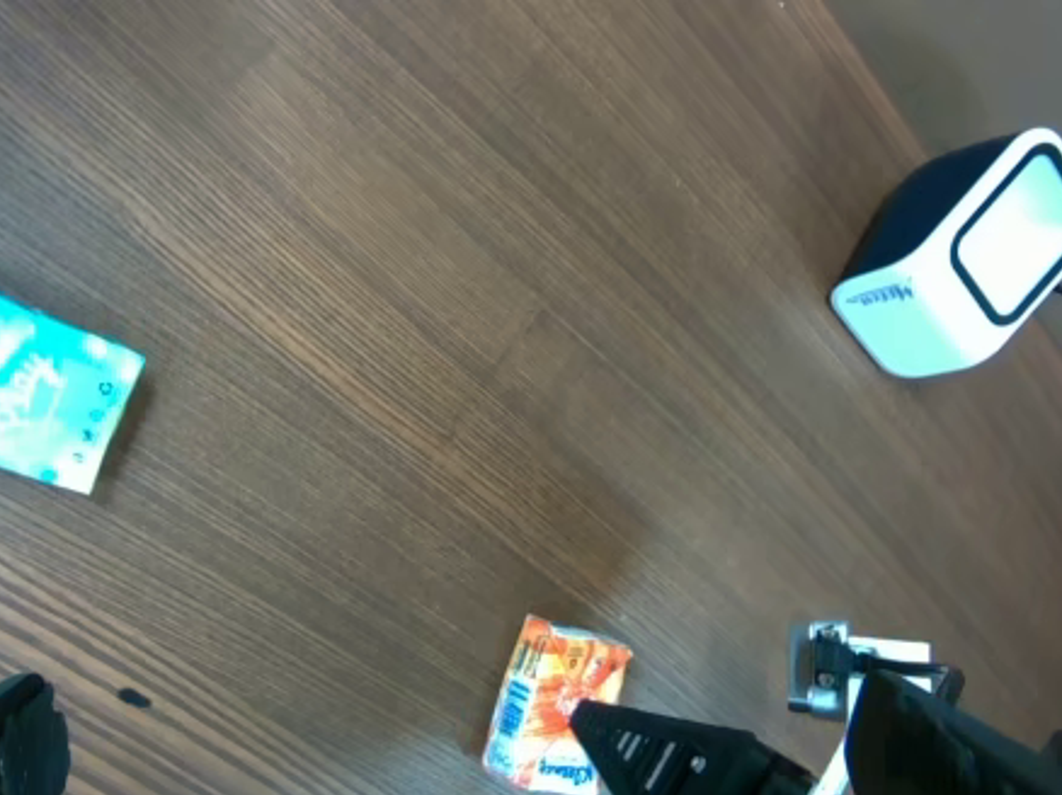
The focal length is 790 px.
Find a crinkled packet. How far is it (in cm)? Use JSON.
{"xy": [566, 662], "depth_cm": 35.7}
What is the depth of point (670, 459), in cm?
41.6
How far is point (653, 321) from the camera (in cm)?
41.1
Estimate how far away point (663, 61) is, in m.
0.414
